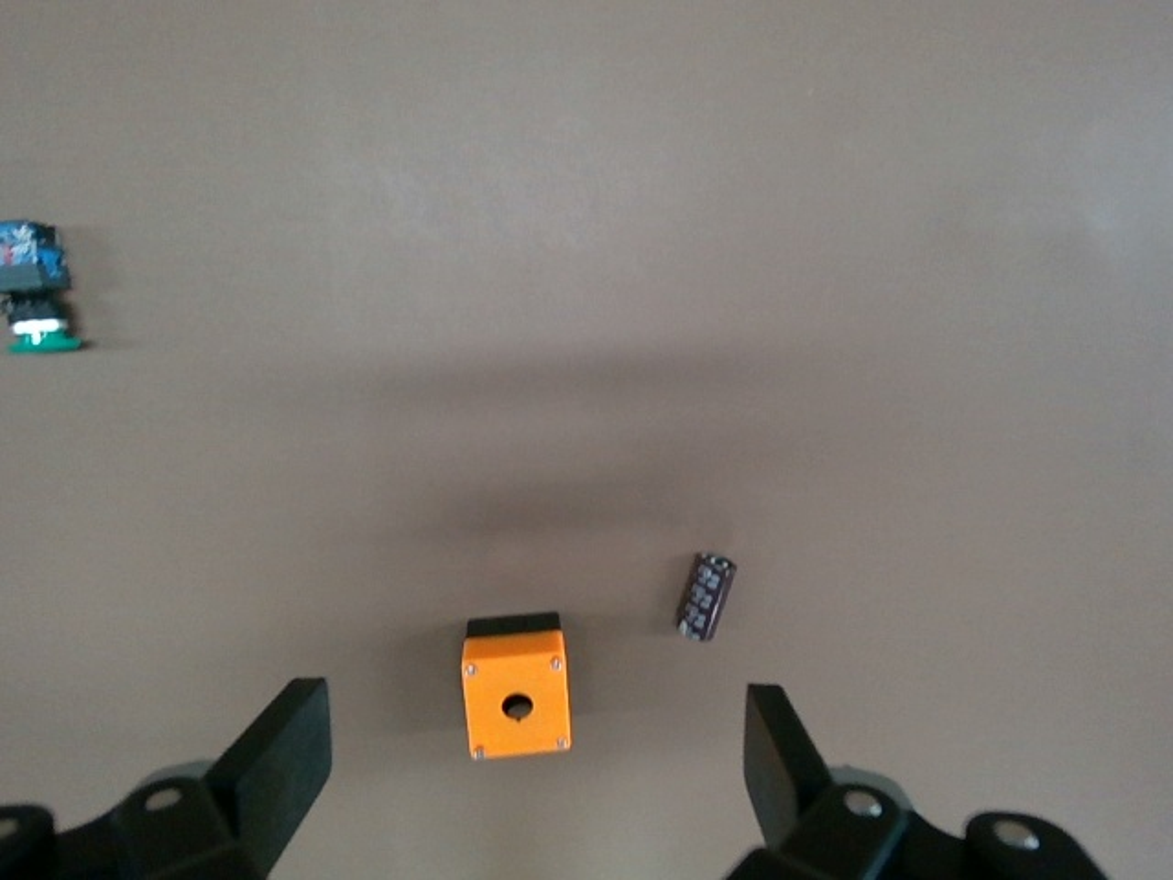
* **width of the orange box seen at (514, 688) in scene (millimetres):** 75
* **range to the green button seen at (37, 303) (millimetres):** 435
